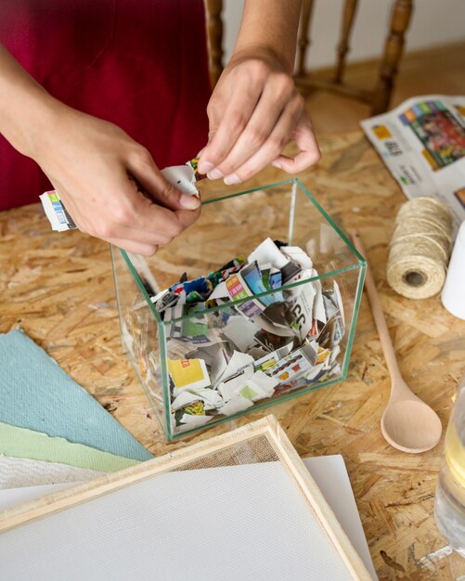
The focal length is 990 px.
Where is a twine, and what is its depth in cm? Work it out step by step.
Location: (419, 248)
Edges: (411, 298), (428, 198)
Apparent size = sqrt((428 - 411)**2 + (298 - 198)**2) = 101 px
Actual size ~ 11.7 cm
Distance from the camera = focal length * actual size / apparent size = 990 * 11.7 / 101 = 114.7 cm
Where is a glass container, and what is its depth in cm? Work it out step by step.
Location: (215, 318)
Edges: (143, 387), (336, 225)
Apparent size = sqrt((336 - 143)**2 + (387 - 225)**2) = 252 px
Actual size ~ 25.6 cm
Distance from the camera = focal length * actual size / apparent size = 990 * 25.6 / 252 = 100.6 cm
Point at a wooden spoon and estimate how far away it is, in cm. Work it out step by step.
Location: (401, 403)
Edges: (353, 230), (419, 451)
Apparent size = sqrt((419 - 353)**2 + (451 - 230)**2) = 231 px
Actual size ~ 23.2 cm
Distance from the camera = focal length * actual size / apparent size = 990 * 23.2 / 231 = 99.4 cm
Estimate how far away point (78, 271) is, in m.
1.16
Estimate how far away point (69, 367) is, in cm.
104.6
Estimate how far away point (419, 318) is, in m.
1.12
